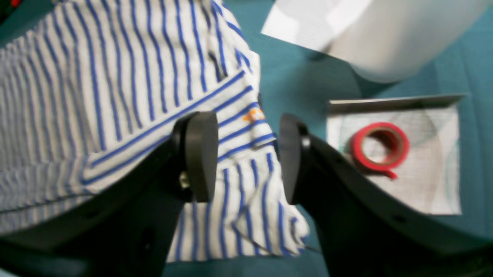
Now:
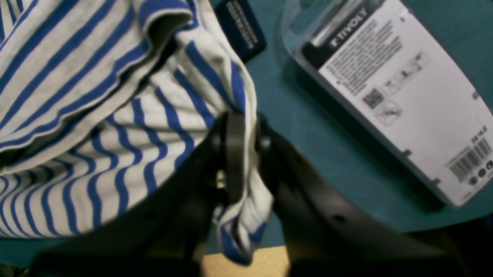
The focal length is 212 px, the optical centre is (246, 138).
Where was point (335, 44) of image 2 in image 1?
out of view
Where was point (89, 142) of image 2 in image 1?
out of view
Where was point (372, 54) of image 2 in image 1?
out of view
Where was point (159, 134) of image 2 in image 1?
out of view
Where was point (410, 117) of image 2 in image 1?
out of view
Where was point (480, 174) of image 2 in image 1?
out of view
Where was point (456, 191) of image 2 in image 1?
out of view
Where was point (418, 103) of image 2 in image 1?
out of view
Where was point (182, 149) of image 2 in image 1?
out of view
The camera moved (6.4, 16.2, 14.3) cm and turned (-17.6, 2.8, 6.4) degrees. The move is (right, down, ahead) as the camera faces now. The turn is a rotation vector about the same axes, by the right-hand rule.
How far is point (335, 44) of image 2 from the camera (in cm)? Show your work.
Same point in image 1: out of view, so can't triangulate
Estimated depth: about 10.2 cm
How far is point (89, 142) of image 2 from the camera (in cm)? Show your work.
Same point in image 1: out of view, so can't triangulate
Estimated depth: about 12.3 cm
